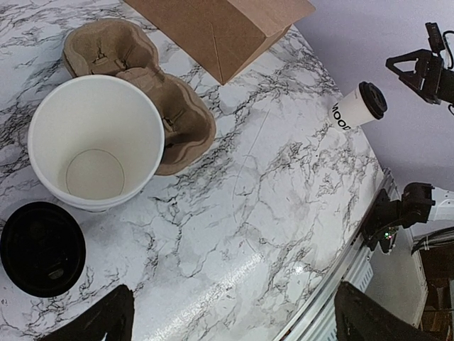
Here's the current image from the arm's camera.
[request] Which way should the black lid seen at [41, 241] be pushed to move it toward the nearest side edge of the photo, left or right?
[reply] Left
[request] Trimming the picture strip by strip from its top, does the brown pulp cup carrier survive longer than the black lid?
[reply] No
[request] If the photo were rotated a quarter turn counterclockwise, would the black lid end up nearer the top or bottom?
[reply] Bottom
